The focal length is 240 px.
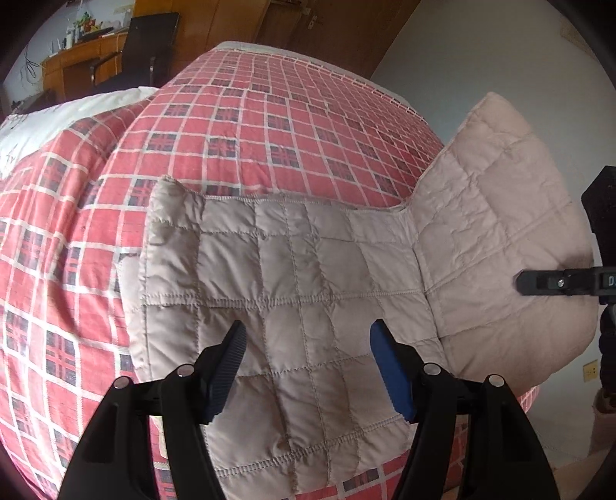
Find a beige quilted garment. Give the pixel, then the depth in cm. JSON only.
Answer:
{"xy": [292, 277], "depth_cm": 19.9}

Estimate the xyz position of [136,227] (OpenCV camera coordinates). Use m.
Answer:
(-0.184, -0.039, 0.203)

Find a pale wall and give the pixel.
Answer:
[481, 49]

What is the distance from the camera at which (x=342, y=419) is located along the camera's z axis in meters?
0.148

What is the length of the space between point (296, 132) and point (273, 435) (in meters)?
0.434

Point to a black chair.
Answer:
[150, 42]

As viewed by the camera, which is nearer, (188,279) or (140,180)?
(188,279)

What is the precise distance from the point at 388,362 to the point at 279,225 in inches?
6.40

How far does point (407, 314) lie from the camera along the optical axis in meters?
0.221

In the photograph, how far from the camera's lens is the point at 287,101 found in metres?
0.430

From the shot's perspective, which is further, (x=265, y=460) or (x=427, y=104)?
(x=427, y=104)

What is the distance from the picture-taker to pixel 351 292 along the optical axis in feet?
0.688

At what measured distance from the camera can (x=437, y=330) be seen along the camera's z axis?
23.0cm

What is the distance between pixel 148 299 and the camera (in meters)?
0.139

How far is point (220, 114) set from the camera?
0.338 metres

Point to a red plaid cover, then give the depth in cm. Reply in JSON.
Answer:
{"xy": [270, 126], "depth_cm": 36.1}

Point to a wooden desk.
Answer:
(77, 65)

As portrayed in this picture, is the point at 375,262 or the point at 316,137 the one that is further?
the point at 316,137

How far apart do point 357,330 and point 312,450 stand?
106 mm

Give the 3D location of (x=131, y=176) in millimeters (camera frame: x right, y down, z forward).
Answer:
(-225, -110, 223)

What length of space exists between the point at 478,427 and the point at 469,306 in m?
0.187

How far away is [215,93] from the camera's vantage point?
1.209ft
